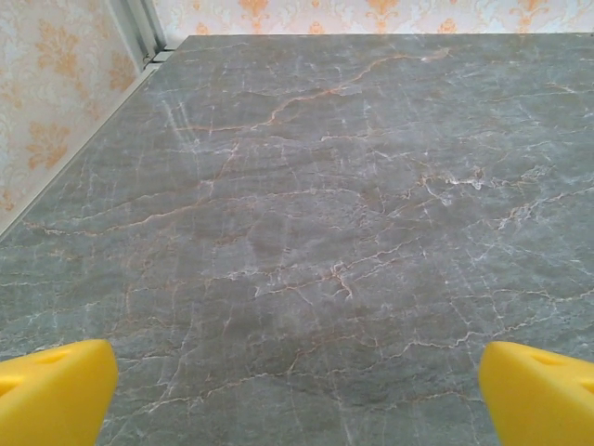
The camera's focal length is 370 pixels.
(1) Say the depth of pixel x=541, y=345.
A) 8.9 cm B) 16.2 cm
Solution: B
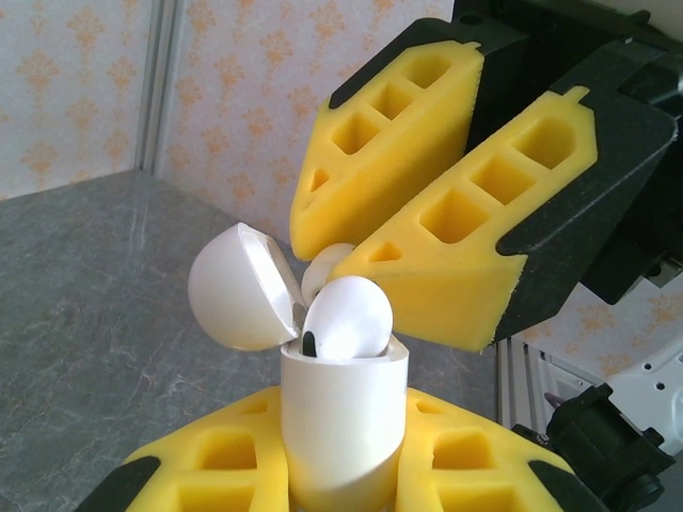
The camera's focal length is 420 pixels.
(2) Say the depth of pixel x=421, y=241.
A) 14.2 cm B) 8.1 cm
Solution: B
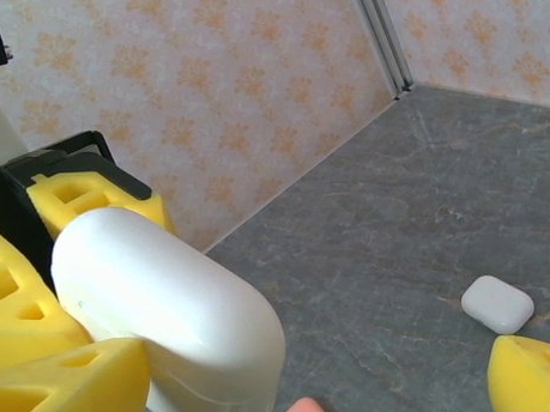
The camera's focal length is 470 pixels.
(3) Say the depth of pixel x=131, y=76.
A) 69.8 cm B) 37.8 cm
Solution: A
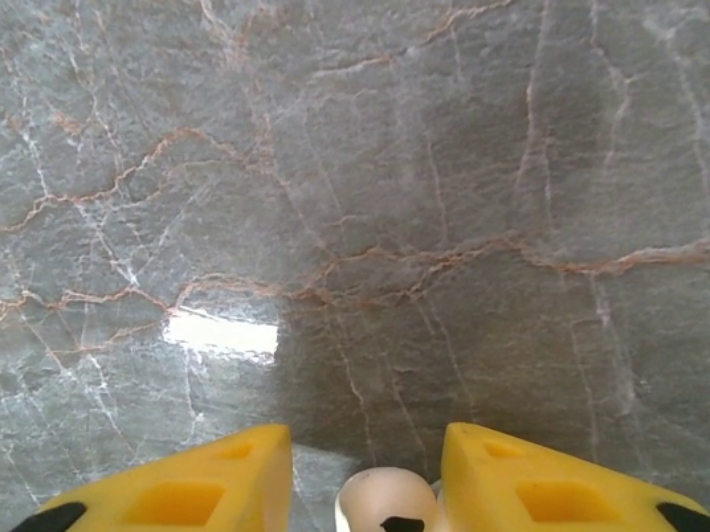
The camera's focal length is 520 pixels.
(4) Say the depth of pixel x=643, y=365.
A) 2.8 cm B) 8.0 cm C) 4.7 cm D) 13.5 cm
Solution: B
